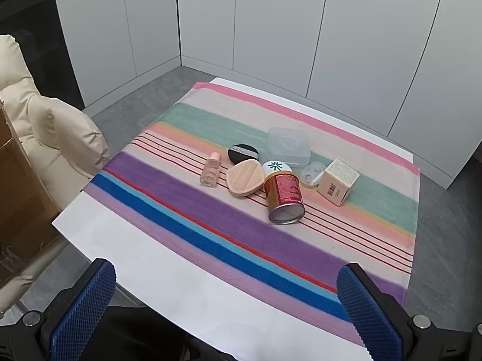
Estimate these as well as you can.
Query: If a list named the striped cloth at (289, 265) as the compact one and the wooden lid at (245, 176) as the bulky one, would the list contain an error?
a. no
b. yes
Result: b
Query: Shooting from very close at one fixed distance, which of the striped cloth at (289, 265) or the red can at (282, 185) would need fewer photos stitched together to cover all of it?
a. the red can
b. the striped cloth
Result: a
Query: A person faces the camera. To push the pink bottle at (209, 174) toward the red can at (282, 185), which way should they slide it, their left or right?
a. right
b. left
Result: b
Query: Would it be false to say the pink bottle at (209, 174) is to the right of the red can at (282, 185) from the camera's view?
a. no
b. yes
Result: b
